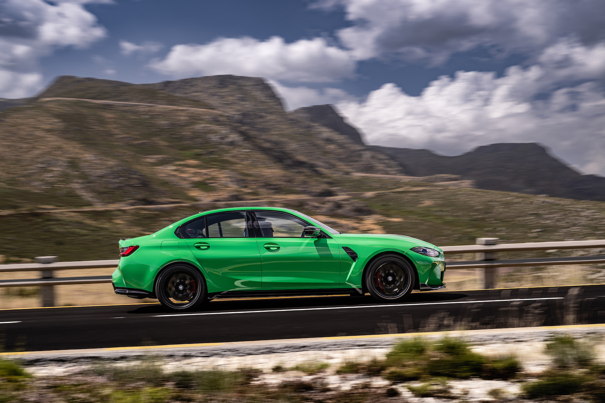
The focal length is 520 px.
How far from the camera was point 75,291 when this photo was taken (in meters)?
15.2

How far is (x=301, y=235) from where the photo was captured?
25.2 feet

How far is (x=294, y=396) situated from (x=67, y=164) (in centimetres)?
5590

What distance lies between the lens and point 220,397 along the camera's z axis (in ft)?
11.8

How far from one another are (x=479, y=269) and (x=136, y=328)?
619 cm

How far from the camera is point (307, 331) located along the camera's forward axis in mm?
6047

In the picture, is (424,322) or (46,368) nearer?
(46,368)

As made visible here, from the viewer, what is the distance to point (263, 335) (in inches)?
231

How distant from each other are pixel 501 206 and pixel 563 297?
5779cm

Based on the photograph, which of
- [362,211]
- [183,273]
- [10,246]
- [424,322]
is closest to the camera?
[424,322]

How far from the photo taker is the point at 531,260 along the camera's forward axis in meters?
9.95

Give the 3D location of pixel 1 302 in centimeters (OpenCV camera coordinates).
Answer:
(-586, 198, 1019)

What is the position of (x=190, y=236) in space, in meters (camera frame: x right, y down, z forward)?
(-1.64, 0.51, 7.66)

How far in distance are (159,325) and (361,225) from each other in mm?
41726

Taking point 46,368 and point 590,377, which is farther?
point 46,368

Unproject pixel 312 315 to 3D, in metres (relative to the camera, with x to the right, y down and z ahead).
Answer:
(0.13, 1.53, 7.04)

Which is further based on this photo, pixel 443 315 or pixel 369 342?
pixel 443 315

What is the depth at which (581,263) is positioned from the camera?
33.5 feet

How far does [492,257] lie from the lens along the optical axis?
9.66 m

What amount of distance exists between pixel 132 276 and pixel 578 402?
19.3ft

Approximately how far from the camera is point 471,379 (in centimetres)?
394

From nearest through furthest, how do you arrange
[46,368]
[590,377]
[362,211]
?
[590,377] < [46,368] < [362,211]

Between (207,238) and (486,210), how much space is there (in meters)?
57.6
